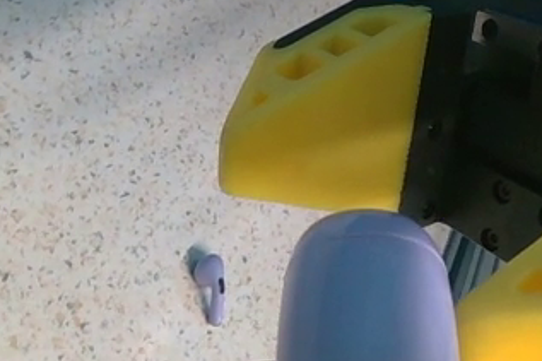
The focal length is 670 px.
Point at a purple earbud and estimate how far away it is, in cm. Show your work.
Position in the image: (209, 272)
Edges: (206, 256), (212, 324)
Apparent span = sqrt((212 - 206)^2 + (324 - 256)^2) = 68 px
Real span ≈ 3.2 cm
Depth = focal length * real span / apparent span = 670 * 3.2 / 68 = 31.5 cm
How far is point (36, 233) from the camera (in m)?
0.246
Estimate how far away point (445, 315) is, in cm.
7.3
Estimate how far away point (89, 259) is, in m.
0.263
